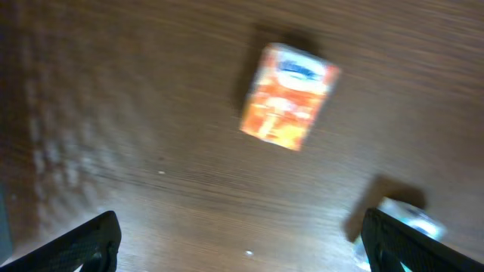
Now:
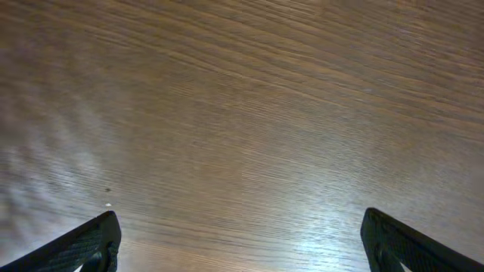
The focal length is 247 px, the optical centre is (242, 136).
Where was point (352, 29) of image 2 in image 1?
[375, 10]
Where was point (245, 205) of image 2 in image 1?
[279, 173]
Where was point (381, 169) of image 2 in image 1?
[404, 137]
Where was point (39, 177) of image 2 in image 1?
[107, 148]
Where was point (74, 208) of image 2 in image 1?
[132, 176]
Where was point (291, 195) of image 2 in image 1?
[321, 162]
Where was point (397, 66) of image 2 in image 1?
[417, 41]
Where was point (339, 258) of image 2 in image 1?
hidden
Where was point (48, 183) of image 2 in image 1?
[113, 154]
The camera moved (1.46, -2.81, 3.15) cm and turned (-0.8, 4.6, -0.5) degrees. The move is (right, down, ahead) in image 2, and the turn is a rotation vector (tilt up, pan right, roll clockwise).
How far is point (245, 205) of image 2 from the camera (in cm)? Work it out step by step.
Same point in image 1: (279, 173)
Lens distortion: small
With the camera's turn undone = (279, 173) rotated by (0.8, -4.6, 0.5) degrees = (259, 169)
Disparity in y = 169 - 205 = -36 px
Pixels from centre = 169 - 136 = 33 px
Depth = (focal length * move down - pixels from centre * move ahead) / disparity = (247 * (-2.81) - 33 * 3.15) / (-36) = (-694.07 - 103.95) / (-36) = -798.02 / (-36) = 22.2 cm
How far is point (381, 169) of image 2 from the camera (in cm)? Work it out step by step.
Same point in image 1: (404, 137)
Lens distortion: small
With the camera's turn undone = (404, 137) rotated by (0.8, -4.6, 0.5) degrees = (377, 135)
Disparity in y = 135 - 169 = -34 px
Pixels from centre = 135 - 136 = -1 px
Depth = (focal length * move down - pixels from centre * move ahead) / disparity = (247 * (-2.81) - (-1) * 3.15) / (-34) = (-694.07 - (-3.15)) / (-34) = -690.92 / (-34) = 20.3 cm
